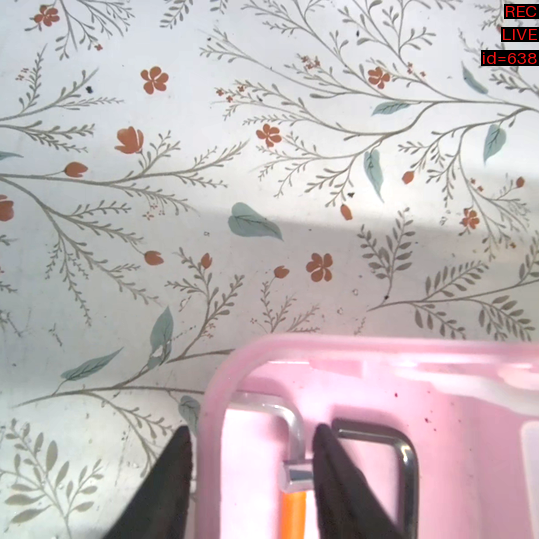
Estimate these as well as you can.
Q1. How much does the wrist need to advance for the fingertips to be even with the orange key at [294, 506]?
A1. 0.6 inches.

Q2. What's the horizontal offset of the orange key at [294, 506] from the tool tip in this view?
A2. Right by 0.8 inches.

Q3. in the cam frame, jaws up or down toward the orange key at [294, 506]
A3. Down.

